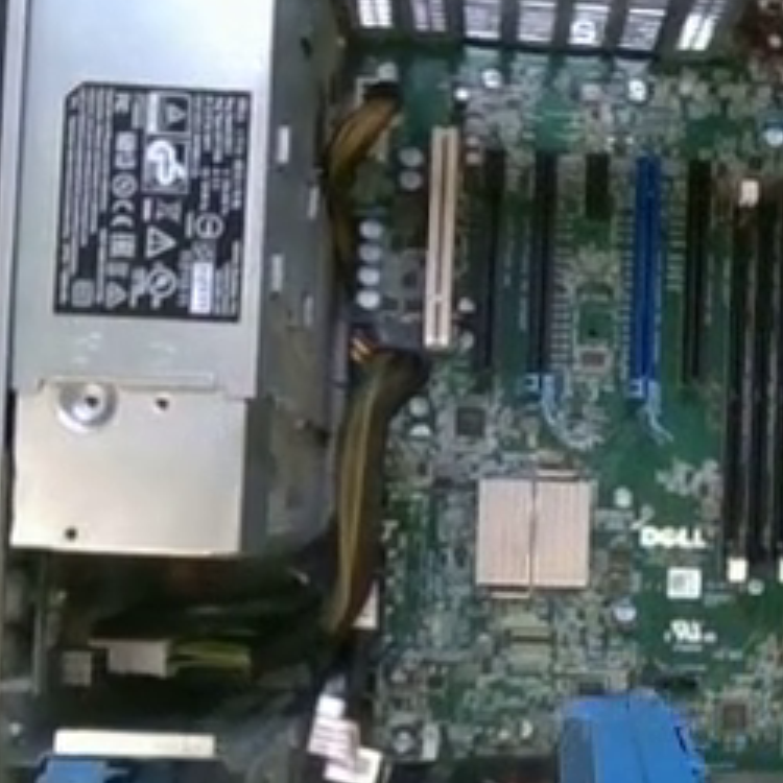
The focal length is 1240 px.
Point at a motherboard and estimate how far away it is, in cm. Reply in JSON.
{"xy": [762, 446], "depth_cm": 49.7}
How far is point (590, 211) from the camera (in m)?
0.49
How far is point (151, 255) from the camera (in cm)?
33.7
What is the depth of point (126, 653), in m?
0.40
